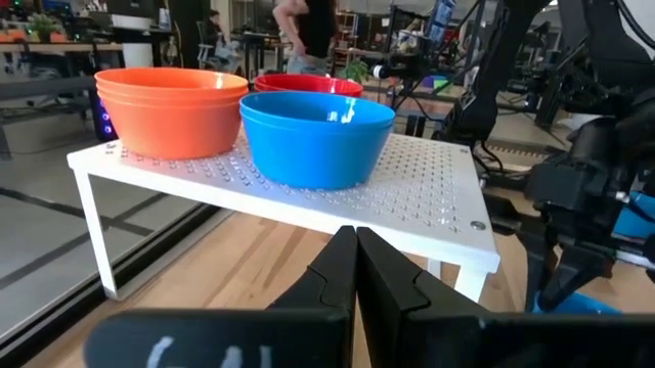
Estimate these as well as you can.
Q1. At what distance from the camera does point <586, 239> appear?
A1. 298 mm

Q2. How far from the camera would you say point <576, 176> is?
A2. 282 mm

Q3. Roughly how far is point <537, 62> from point <38, 285> in the actual scene?
A3. 2496 mm

Q4. Find which of point <38, 285> and point <284, 121> lies farther from the camera.
A4. point <38, 285>

